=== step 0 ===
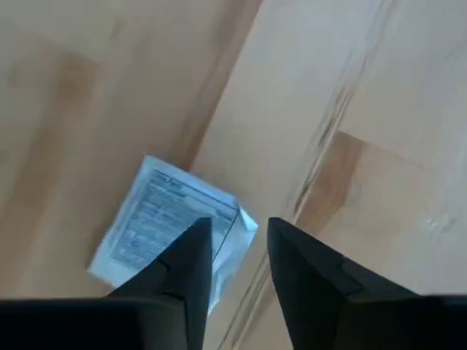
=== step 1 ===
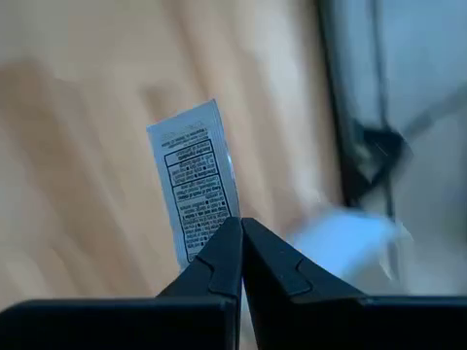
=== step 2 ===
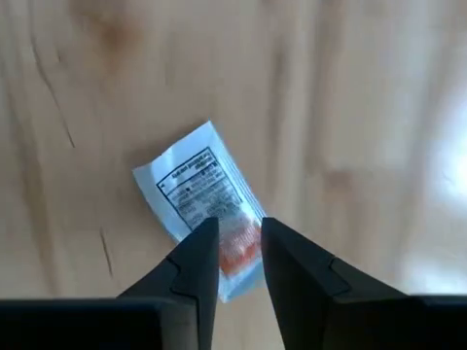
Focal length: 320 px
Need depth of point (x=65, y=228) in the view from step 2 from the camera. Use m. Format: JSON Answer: {"result_m": 0.103}
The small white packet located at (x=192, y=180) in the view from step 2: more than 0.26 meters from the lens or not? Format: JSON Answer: {"result": false}
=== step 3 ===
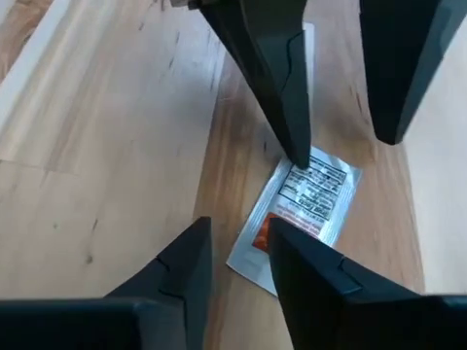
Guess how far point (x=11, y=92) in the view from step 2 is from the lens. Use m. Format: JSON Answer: {"result_m": 0.087}
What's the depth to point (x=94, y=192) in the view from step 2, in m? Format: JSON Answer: {"result_m": 0.102}
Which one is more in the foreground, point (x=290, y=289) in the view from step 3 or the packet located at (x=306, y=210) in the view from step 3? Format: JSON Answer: {"result": "point (x=290, y=289) in the view from step 3"}
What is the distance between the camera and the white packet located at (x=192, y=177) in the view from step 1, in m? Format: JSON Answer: {"result_m": 0.115}
